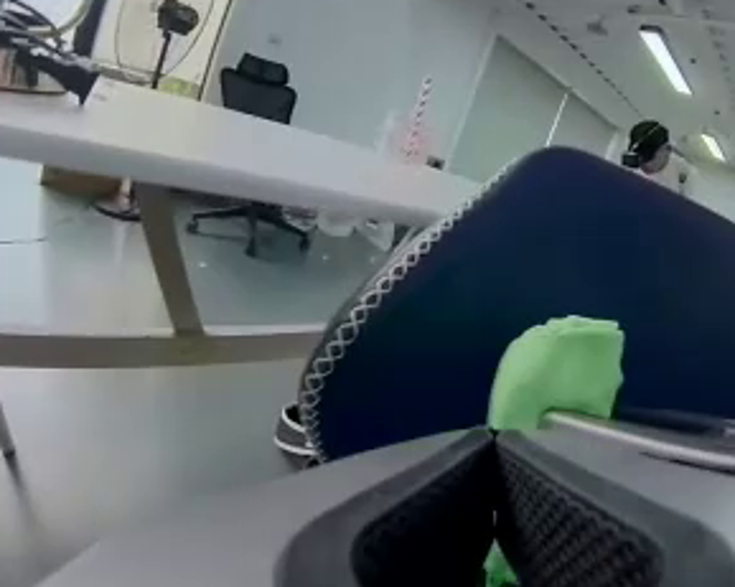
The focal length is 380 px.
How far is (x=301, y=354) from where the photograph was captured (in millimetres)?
652

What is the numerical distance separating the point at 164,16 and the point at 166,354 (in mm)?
1941

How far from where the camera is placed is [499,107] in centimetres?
375.3

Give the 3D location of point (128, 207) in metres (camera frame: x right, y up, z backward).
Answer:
(-1.545, 0.504, -2.382)

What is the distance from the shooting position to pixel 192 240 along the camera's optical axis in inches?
79.91

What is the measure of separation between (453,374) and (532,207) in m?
0.127

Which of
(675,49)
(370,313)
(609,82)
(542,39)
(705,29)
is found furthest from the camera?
(609,82)

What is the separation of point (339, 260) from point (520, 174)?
7.023 feet

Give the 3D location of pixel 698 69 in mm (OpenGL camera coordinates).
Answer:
(3060, 2158, -2394)

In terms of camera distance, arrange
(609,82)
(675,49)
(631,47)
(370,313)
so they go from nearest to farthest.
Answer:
(370,313), (675,49), (631,47), (609,82)

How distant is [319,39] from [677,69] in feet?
10.063

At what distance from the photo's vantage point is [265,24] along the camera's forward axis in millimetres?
2529

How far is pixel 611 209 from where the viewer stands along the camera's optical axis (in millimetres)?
242

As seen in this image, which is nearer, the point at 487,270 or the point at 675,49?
the point at 487,270

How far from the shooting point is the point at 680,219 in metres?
0.238

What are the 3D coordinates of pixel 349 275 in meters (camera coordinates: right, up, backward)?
(-0.102, 0.099, -2.218)

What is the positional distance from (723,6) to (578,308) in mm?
3268

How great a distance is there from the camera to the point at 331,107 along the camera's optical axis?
9.992ft

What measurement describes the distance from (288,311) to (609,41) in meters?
4.077

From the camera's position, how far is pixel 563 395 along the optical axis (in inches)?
7.50

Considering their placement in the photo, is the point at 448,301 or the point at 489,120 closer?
the point at 448,301

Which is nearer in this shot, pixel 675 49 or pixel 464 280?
pixel 464 280

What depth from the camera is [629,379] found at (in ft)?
0.752
